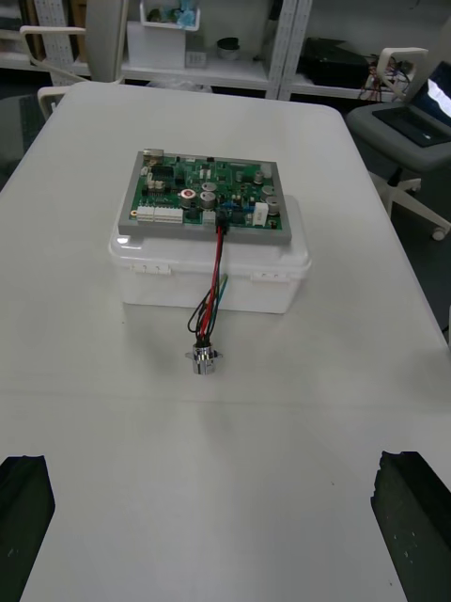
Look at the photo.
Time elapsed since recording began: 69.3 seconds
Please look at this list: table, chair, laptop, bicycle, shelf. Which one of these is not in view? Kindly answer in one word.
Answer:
Bicycle
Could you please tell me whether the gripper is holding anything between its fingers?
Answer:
No, there is nothing held between the gripper fingers.
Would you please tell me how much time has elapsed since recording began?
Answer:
The elapsed time since recording began is 69.3 seconds.
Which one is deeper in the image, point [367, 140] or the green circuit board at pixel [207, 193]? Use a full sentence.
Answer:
Between the green circuit board at pixel [207, 193] and point [367, 140], the one lying at greater depth is point [367, 140].
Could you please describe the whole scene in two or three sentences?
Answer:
A green circuit board in a grey tray rests on a white plastic box in the middle of a large white table, with a bundle of wires hanging down to a silver metal connector. Chairs and white shelves holding various items are visible in the background. Two dark gripper fingers show at the bottom corners of the picture.
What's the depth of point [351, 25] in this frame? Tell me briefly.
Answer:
The z-distance from the camera to point [351, 25] is 96.8 in.
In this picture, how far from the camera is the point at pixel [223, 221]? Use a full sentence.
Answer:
In camera coordinates, the point at pixel [223, 221] has a depth of 16.0 in.
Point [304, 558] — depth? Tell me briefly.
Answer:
The camera's distance to point [304, 558] comes out to 13.5 in.
